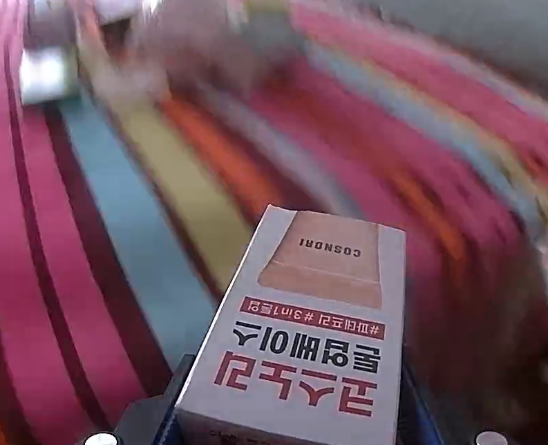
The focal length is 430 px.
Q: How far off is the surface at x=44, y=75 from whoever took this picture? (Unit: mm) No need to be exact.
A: 319 millimetres
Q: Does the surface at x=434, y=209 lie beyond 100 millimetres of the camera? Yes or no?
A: Yes
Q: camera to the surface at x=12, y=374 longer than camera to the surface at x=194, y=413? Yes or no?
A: Yes
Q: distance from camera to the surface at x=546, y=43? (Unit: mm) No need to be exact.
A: 560 millimetres
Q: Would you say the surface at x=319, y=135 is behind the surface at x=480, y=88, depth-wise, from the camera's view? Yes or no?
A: No
